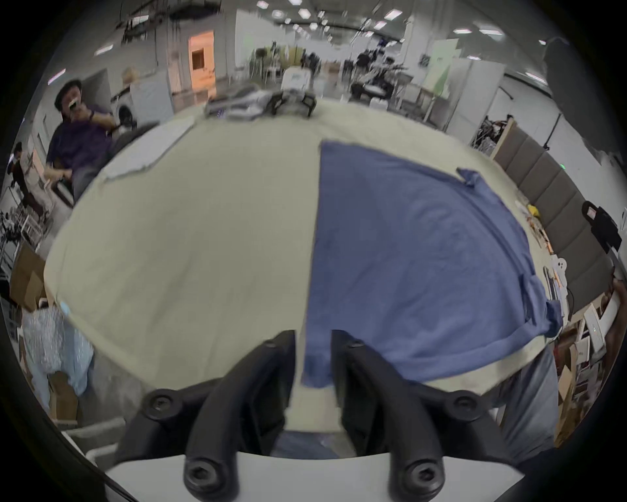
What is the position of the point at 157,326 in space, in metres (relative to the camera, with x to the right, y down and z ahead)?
(-0.165, 0.079, 0.138)

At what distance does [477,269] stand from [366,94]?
3896 millimetres

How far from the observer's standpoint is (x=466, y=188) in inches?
13.94

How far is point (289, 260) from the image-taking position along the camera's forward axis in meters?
0.19

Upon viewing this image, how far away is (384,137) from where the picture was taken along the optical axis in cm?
43.3

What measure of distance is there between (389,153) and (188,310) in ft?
1.55

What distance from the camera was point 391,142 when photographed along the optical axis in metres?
0.42

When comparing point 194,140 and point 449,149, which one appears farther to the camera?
point 449,149

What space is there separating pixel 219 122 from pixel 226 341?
1.877 ft

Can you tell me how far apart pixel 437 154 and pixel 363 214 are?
1.503 feet

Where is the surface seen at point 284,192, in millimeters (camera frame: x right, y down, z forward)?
(-41, -82, 248)

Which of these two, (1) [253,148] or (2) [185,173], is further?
(1) [253,148]

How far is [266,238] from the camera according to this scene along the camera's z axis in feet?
0.67

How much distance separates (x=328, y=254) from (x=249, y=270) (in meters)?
0.09

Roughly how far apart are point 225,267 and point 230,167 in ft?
0.64

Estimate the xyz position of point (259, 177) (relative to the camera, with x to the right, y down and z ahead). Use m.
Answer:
(-0.084, -0.115, 0.264)

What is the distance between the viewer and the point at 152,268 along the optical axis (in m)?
0.17

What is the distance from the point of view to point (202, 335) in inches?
5.73

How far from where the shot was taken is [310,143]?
1.136ft

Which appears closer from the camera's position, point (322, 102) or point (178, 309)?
point (178, 309)

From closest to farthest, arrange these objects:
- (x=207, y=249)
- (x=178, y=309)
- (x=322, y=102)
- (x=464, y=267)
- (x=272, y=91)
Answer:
1. (x=178, y=309)
2. (x=207, y=249)
3. (x=464, y=267)
4. (x=272, y=91)
5. (x=322, y=102)

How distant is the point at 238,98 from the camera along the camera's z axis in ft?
1.43

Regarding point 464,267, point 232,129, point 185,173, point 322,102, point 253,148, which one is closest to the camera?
point 464,267
